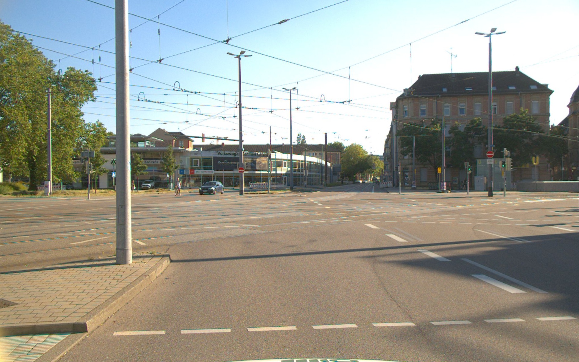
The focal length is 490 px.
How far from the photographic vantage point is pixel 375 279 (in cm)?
809

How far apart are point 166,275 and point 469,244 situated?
26.6ft

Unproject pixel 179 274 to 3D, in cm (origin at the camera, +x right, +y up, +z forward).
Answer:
(-189, -152, 802)

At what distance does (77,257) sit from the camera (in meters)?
9.86

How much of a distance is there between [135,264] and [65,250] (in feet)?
11.5

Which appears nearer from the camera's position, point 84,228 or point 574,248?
point 574,248

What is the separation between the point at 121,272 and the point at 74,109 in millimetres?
67520

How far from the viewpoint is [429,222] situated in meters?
18.0

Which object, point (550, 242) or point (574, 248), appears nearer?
point (574, 248)

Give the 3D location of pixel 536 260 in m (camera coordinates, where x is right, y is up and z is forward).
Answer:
(5.07, -1.64, 10.19)

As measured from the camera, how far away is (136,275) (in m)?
7.32

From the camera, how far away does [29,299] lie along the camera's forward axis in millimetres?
5820

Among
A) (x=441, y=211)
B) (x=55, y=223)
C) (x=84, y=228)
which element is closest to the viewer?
(x=84, y=228)

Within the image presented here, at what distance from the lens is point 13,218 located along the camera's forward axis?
68.5ft

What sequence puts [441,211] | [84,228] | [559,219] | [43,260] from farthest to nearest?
[441,211], [559,219], [84,228], [43,260]

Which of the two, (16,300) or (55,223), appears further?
(55,223)

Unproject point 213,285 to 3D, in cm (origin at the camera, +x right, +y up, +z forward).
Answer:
(-123, -154, 737)

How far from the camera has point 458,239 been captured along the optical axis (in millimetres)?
13398

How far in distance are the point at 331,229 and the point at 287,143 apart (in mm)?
47044

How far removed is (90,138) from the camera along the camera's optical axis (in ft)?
226

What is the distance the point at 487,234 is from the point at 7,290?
42.1 ft

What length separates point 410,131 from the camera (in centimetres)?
7715

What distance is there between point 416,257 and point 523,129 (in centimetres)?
7026
